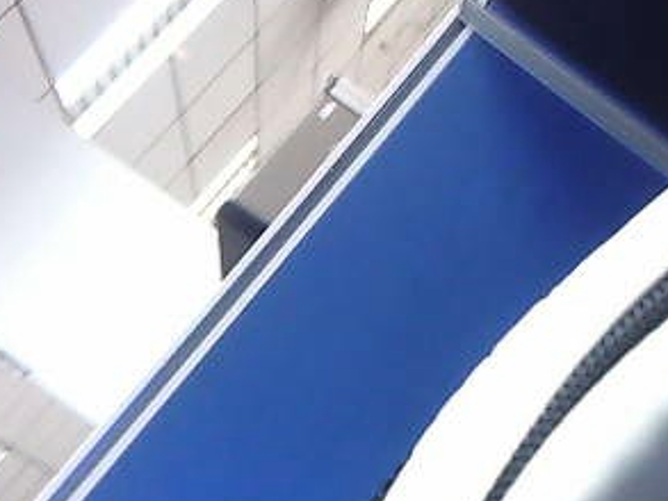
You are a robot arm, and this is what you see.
Q1. From the camera's point of view, how much farther is the spot at (67, 44) than the spot at (96, 349) (m)? Roughly is fine.
A1. around 0.6 m

Q2. For the spot at (213, 436) and the spot at (44, 335), which is farther from the camera?
A2. the spot at (44, 335)

Q3. How far from the spot at (44, 335) is the spot at (17, 110) (m)? Roughly is fine.
A3. around 0.5 m

Q4. How far back from the lens is the spot at (17, 110) (m)? Roughly is fine.
A4. around 2.2 m

Q5. For this image, determine the depth of the spot at (1, 44). Use m. Roughly is fine.
A5. around 2.4 m

Q6. Could you estimate how far the spot at (133, 51) is from the camera (m)? Roughly is fine.
A6. around 2.8 m

Q7. Estimate, in the real 3D scene, the distance from the spot at (96, 349) to the spot at (213, 436). Use m. Roughly is fine.
A7. around 1.5 m

